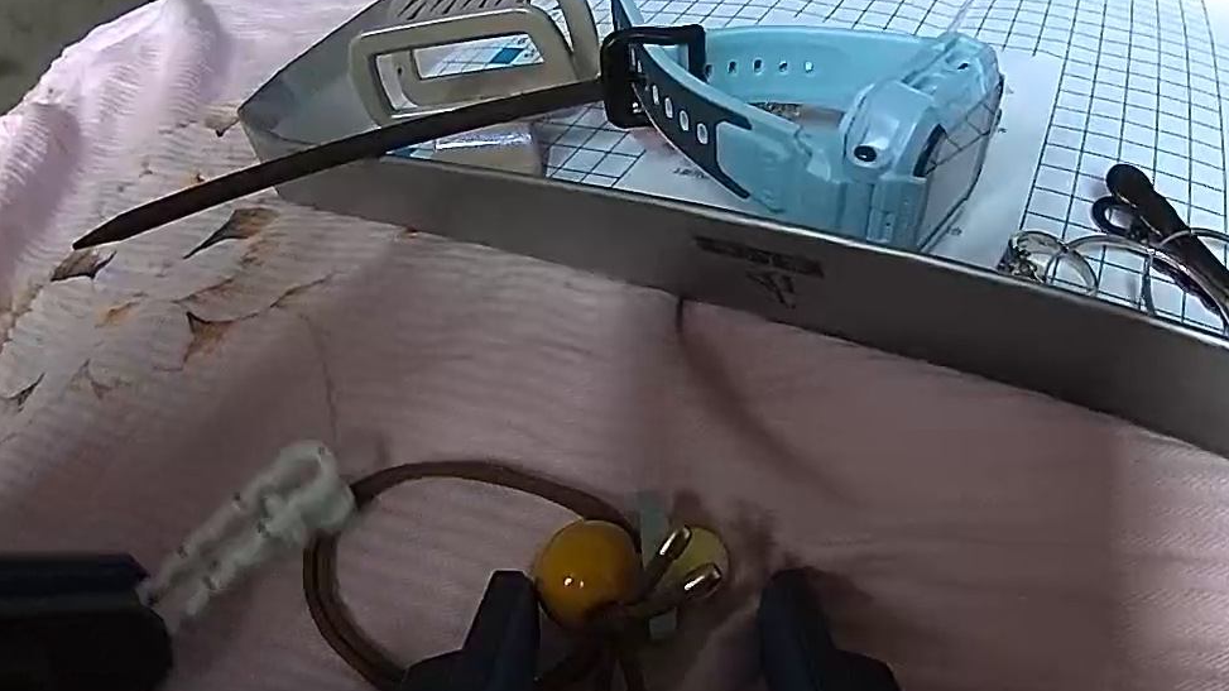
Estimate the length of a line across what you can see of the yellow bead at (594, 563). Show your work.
Actual size ≈ 1.6 cm
Edges: (539, 596), (634, 540)
Size in pixels = √((634 - 539)² + (596 - 540)²) = 110 px
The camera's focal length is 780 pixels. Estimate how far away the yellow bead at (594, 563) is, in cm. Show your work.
Distance from the camera = focal length · actual size / size in pixels = 780 · 1.6 / 110 = 11.3 cm
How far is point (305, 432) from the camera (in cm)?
15.3
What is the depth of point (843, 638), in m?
0.102
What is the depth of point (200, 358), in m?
0.175
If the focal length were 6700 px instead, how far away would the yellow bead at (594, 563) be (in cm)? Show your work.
Distance from the camera = focal length · actual size / size in pixels = 6700 · 1.6 / 110 = 97.5 cm
